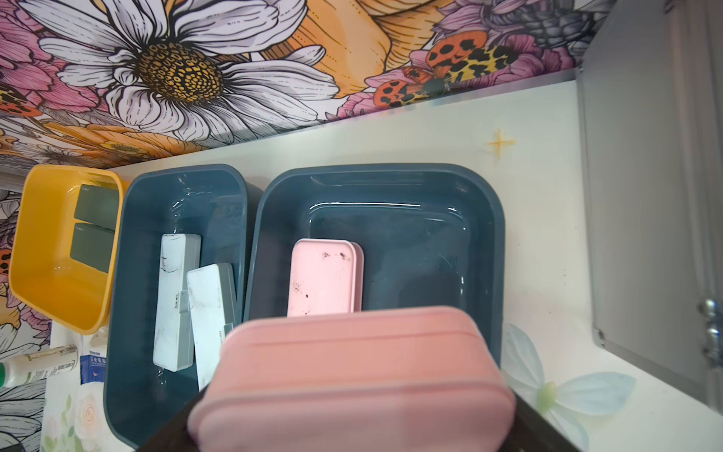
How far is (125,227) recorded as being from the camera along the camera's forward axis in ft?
1.317

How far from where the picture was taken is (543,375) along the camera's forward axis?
0.243 meters

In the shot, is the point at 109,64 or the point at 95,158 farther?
the point at 95,158

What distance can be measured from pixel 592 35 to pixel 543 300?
0.753 feet

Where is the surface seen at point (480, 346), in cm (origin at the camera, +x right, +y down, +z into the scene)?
(3.4, 2.8, 6.8)

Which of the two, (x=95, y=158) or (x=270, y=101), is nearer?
(x=270, y=101)

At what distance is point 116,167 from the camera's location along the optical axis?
535 mm

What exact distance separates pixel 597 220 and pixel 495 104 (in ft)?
0.482

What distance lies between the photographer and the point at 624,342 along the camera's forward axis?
18.6 centimetres

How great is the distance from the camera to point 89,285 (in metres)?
0.511

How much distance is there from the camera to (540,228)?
0.250 metres

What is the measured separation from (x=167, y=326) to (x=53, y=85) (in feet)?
1.070

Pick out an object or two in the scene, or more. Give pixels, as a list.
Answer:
- case (352, 376)
- white bottle (35, 365)

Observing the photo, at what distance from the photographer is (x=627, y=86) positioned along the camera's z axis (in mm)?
169

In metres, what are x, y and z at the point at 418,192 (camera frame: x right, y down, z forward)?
(0.071, -0.044, 0.284)

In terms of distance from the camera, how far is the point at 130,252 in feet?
1.332

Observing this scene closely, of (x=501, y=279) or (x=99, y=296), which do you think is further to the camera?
(x=99, y=296)

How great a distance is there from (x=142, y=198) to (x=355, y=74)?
38.5 centimetres
